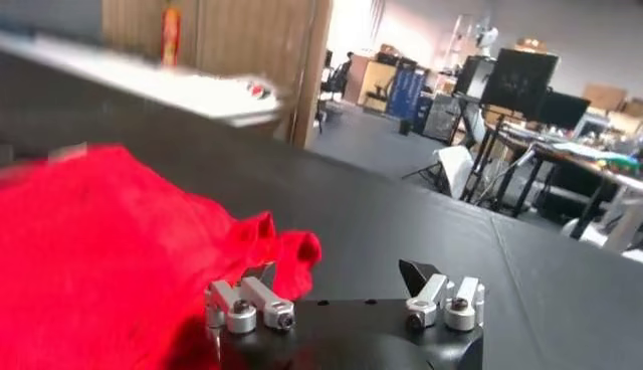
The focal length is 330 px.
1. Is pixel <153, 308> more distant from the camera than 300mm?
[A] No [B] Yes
[A]
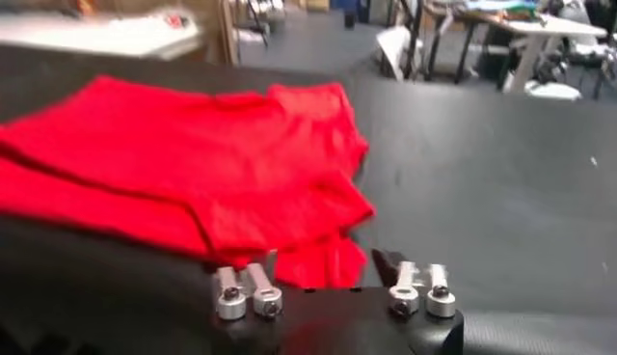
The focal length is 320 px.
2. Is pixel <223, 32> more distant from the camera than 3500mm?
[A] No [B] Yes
[A]
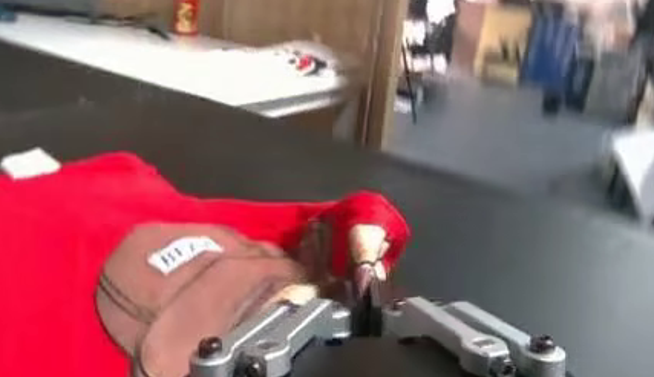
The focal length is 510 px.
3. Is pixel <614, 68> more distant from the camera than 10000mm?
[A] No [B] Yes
[A]
